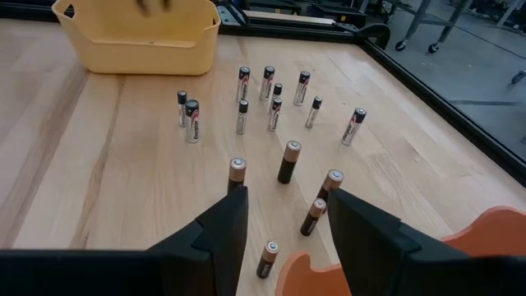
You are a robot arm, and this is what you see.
### Considering only the image's vertical axis, to reach the small dark battery at (318, 205), which way does the silvery battery at (304, 75) need to move?
down

### Would the silvery battery at (304, 75) be to the right of the fingers in this picture?
yes

### Does a forward move of 200 millimetres leave the gripper's fingertips short of the small dark battery at (318, 205)?
no

### Measured from the camera, is the silvery battery at (304, 75) farther or closer than the small dark battery at (318, 205)?
farther

### Hey, the gripper's getting a bit close to the small dark battery at (318, 205) — which way should it scoot sideways to line up?
right

